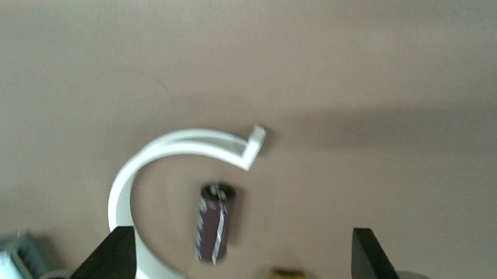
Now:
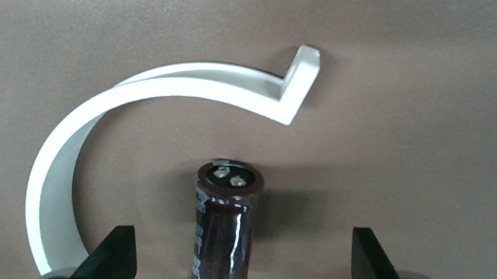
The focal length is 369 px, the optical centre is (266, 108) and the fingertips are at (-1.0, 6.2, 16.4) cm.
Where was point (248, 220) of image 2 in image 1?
[227, 217]
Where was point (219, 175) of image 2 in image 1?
[212, 191]
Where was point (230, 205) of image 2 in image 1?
[217, 208]
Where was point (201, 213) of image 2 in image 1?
[201, 212]
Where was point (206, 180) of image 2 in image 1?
[205, 194]
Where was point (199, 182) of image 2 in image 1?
[201, 195]
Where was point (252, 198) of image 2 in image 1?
[230, 206]
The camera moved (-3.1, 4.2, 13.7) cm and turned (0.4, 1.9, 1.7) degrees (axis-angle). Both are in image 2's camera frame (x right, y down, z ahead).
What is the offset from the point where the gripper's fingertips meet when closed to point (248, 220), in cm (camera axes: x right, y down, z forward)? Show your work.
Match in image 1: (227, 217)
Lens distortion: small
Without the rotation = (227, 217) rotated by (-0.4, -1.9, -1.7) degrees = (218, 222)
Disparity in x = 218 - 248 = -30 px
Pixels from centre = 218 - 266 = -48 px
Depth = (focal length * move right - pixels from centre * move ahead) / disparity = (369 * (-3.1) - (-48) * 13.7) / (-30) = (-1143.9 - (-657.6)) / (-30) = -486.3 / (-30) = 16.2 cm
Right of the camera = (x - centre x) * depth / focal length = (248 - 266) * 16.2 / 369 = -0.8 cm
Down from the camera = (y - centre y) * depth / focal length = (220 - 108) * 16.2 / 369 = 4.9 cm
Offset = (right, down, depth) - fingertips = (-0.8, 4.9, 16.2) - (-1.0, 6.2, 16.4) = (0.2, -1.3, -0.2) cm
Between the fingers? maybe
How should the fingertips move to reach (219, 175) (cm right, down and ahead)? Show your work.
Match in image 1: (212, 191)
Lens distortion: small, but the point shifts too little to triangulate reliably
Depth ≈ 16.1 cm
Right of the camera = (x - centre x) * depth / focal length = (219 - 266) * 16.1 / 369 = -2.1 cm
Down from the camera = (y - centre y) * depth / focal length = (175 - 108) * 16.1 / 369 = 2.9 cm
Offset = (right, down, depth) - fingertips = (-2.1, 2.9, 16.1) - (-1.0, 6.2, 16.4) = (-1.1, -3.3, -0.3) cm
Between the fingers? no
